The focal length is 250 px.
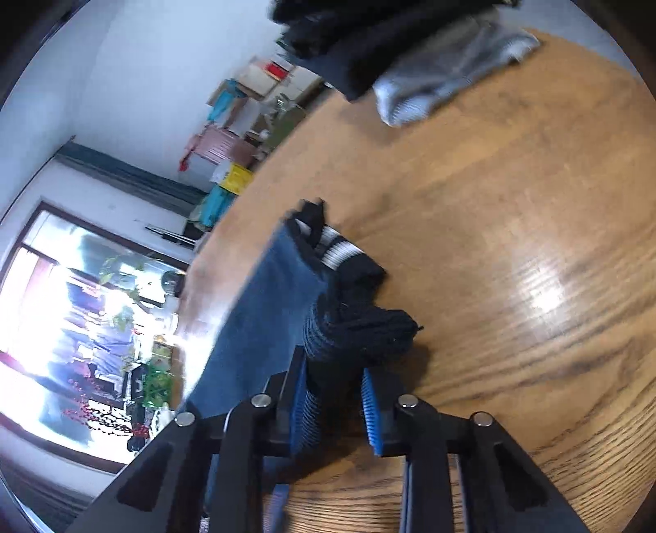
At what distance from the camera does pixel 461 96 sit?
6.47 inches

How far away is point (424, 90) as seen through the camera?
182mm

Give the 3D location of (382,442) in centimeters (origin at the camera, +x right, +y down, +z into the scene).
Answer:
(1.6, 4.7, 6.4)

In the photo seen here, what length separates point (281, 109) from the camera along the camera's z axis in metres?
1.531

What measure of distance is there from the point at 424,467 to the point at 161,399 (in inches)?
28.30

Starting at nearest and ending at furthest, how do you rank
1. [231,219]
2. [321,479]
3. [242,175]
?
[321,479], [231,219], [242,175]

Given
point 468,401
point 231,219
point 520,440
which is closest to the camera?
point 520,440

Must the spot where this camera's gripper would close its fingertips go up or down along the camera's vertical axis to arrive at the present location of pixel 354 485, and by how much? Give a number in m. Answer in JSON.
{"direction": "down", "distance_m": 0.098}

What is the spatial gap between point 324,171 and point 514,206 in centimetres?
23.6

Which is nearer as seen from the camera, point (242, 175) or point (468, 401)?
point (468, 401)

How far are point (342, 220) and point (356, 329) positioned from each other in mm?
147

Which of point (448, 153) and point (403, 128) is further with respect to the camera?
point (403, 128)

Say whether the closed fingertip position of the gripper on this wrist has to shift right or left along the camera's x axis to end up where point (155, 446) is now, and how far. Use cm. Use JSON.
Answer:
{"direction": "left", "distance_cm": 5.2}

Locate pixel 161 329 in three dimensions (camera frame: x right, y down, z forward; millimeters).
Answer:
(-545, 141, 680)

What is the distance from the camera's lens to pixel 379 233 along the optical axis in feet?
0.631

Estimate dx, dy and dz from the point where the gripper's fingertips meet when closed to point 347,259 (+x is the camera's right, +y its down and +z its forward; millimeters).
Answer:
(11, -55, 47)

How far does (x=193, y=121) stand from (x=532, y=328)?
9.454 ft

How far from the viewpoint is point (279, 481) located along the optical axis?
0.168m

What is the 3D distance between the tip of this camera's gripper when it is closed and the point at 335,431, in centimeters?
7.2

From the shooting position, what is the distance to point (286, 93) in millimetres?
1615

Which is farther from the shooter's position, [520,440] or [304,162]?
[304,162]

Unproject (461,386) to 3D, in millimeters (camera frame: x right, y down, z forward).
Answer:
(69, 53, 111)

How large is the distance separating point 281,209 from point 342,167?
4.85 inches

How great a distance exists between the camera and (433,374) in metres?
0.126

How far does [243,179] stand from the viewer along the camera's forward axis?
2.082m

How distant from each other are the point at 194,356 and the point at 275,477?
0.381 metres

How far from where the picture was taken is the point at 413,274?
158 millimetres
